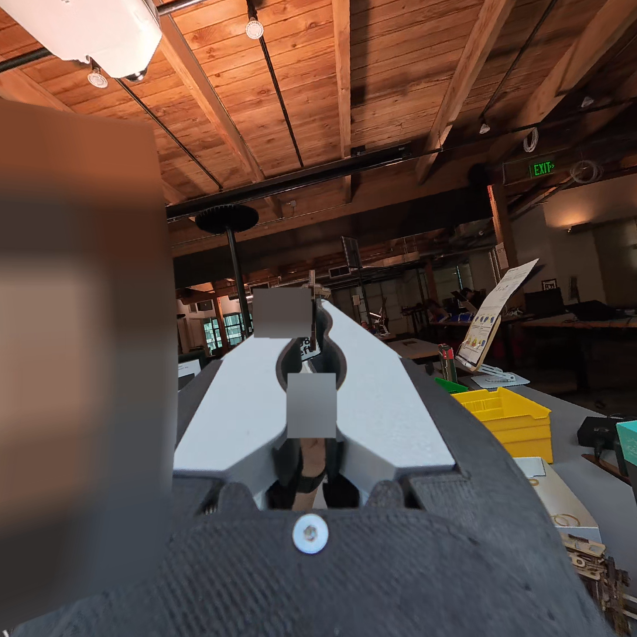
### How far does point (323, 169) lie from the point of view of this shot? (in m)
3.91

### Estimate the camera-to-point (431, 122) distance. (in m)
4.00

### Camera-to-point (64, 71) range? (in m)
2.40

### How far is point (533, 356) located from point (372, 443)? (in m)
5.15

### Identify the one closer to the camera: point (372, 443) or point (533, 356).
point (372, 443)

